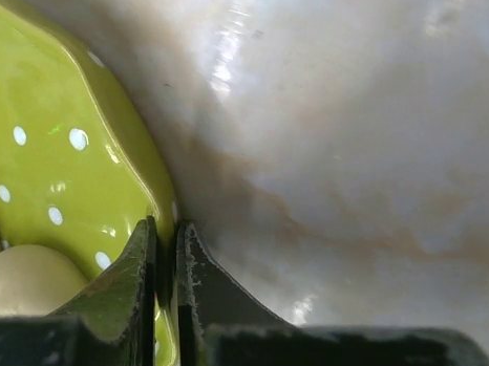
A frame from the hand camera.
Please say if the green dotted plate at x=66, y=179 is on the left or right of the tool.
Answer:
left
